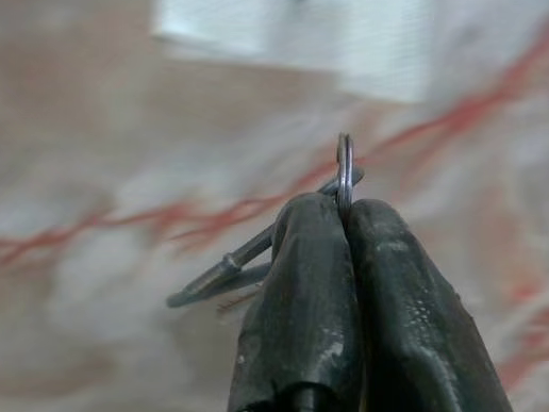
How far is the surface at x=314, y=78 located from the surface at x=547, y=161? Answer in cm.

12.4 cm.

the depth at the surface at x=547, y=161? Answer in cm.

19.1 cm.

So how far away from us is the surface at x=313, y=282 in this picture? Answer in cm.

6.1 cm.

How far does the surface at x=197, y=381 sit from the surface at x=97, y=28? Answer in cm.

14.5 cm.

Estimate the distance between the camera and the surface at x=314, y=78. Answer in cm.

14.8 cm.

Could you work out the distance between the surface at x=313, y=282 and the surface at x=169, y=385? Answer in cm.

15.1 cm.

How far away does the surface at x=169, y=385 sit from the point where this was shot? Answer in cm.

18.7 cm.

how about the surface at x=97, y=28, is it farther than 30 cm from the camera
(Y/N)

N.

